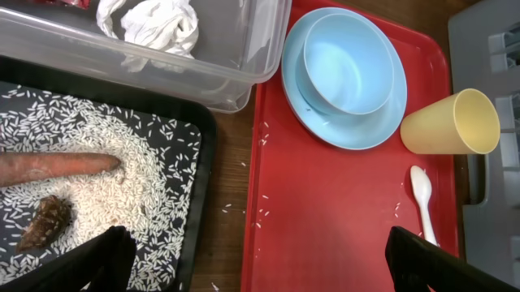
Question: If the gripper moves right in the camera's view, relative to the yellow cup is it heading away from it or toward it?
Answer: toward it

Question: If the photo were rotated 180 degrees, which side would the yellow cup end up on, right or left?
Answer: left

